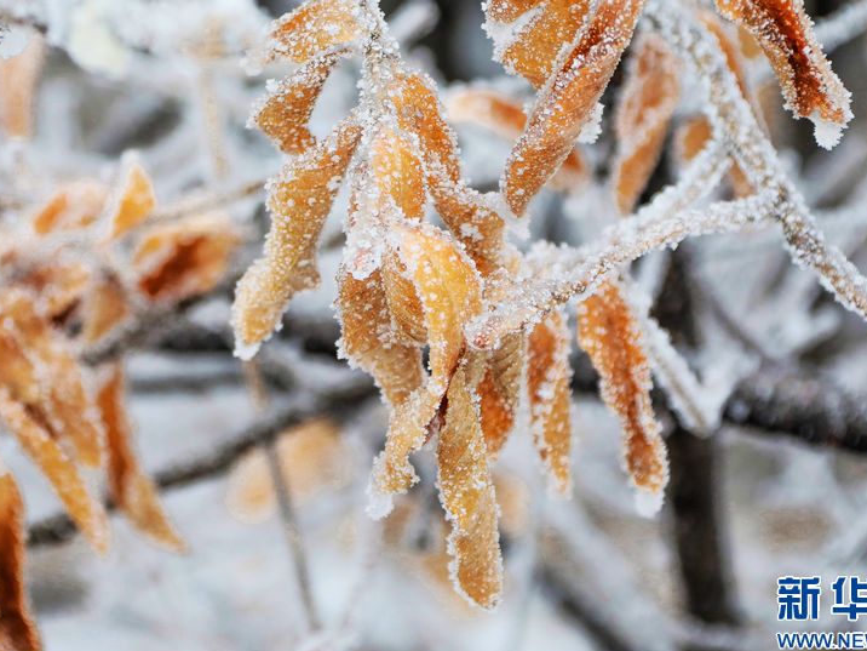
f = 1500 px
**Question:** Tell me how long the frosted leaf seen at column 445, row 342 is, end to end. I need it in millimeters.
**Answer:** 59

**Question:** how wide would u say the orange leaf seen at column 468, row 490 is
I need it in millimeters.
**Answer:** 13

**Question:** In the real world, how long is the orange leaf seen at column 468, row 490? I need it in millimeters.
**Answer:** 58

